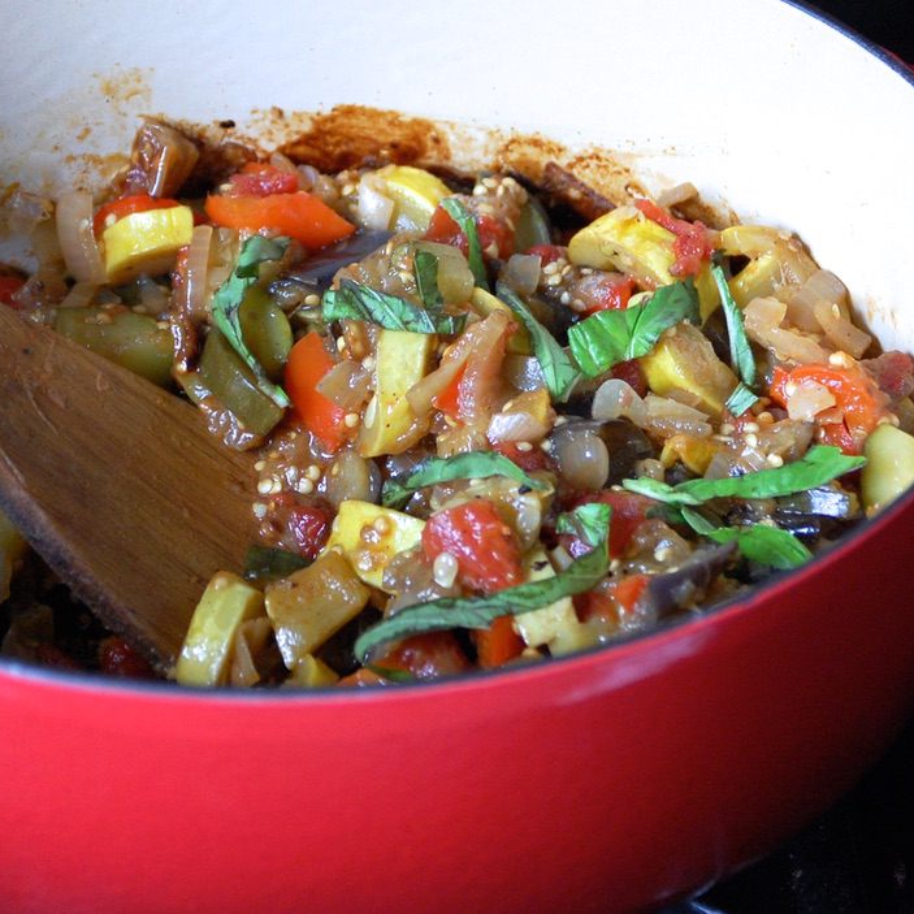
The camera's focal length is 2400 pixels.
Measure the green herb garnish at (502, 600) to the zucchini piece at (394, 389), straight line.
[A] 2.3 in
[B] 4.6 in
[C] 3.3 in
[D] 6.4 in
C
how long is the thing, the green herb garnish at (502, 600)
[A] 1.1 in
[B] 0.3 in
[C] 2.1 in
[D] 0.5 in
C
Estimate depth: the zucchini piece at (394, 389).
[A] 45.2 in
[B] 215.7 in
[C] 20.7 in
[D] 98.7 in
C
